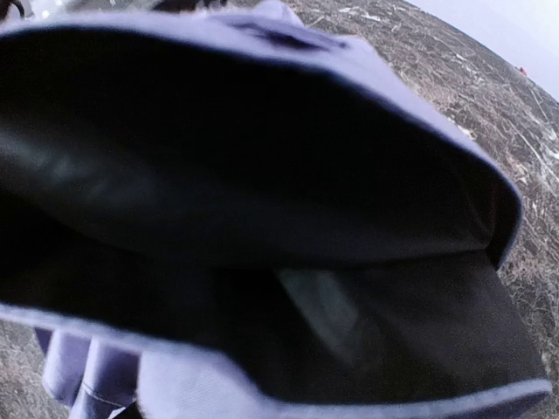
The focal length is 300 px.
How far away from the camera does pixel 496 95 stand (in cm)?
20.2

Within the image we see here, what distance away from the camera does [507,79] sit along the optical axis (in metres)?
0.215

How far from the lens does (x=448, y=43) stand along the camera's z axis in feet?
0.769

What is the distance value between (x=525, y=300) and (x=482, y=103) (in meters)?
0.160

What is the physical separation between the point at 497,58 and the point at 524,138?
0.121 meters

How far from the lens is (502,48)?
0.247 metres

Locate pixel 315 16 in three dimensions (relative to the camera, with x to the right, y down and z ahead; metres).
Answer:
(0.043, -0.187, 0.245)

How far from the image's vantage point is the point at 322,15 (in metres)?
0.246

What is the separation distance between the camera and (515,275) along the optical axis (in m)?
0.134

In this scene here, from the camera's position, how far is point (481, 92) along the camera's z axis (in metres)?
0.202

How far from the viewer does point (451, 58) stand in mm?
221

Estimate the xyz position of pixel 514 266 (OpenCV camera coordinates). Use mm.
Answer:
(146, 34, 137)

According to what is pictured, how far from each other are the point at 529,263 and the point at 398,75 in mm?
167

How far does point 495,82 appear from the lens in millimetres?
211

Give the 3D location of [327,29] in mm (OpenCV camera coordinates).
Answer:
(51, -164, 234)
